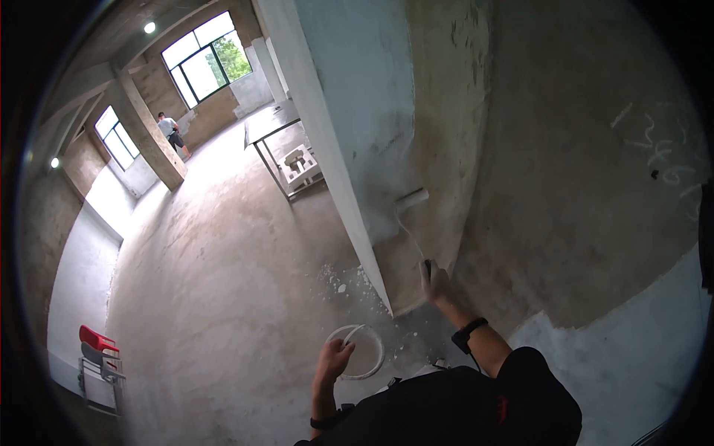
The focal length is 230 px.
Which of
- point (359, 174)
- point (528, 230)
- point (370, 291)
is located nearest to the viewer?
point (359, 174)

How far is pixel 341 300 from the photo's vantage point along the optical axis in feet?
5.61

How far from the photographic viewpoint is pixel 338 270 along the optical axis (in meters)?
1.83

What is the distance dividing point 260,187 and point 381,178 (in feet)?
9.03

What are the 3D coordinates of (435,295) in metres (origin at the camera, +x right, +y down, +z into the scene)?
(0.178, 0.160, 0.587)

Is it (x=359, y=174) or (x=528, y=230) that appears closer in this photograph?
(x=359, y=174)

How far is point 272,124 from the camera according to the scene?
1.93 meters

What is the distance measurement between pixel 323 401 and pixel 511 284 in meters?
0.85

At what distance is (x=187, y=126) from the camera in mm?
4245

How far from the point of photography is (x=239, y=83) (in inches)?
175.97

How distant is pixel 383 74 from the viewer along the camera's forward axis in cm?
33.4

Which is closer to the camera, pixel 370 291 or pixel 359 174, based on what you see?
pixel 359 174

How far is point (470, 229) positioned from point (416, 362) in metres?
0.97

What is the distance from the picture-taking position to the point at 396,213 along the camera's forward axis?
0.63 metres

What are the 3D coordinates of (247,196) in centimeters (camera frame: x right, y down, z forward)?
(-159.3, -51.5, 265.5)

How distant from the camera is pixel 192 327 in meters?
1.60

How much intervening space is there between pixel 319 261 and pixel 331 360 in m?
1.58

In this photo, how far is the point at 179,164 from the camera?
11.564ft

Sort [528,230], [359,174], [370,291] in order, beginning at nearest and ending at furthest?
[359,174], [528,230], [370,291]

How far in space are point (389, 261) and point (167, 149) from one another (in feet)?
17.66

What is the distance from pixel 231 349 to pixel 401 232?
5.701ft

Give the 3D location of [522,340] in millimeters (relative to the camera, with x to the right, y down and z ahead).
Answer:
(763, 522, 865)
